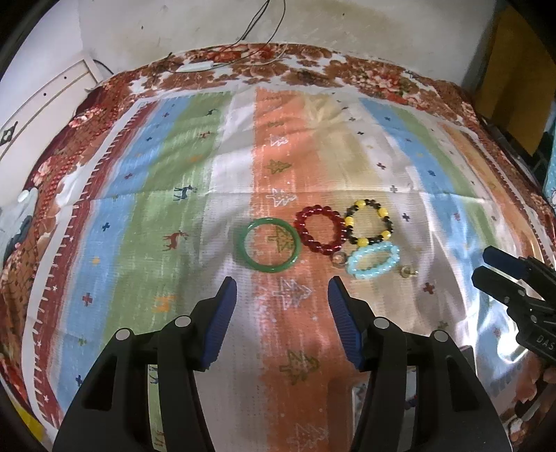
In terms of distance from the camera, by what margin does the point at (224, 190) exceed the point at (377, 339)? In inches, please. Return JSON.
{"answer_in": 9}
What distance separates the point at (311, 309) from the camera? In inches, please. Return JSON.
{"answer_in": 8}
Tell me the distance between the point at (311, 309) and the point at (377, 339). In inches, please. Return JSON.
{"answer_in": 6}
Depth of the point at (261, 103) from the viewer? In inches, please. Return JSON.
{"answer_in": 17}
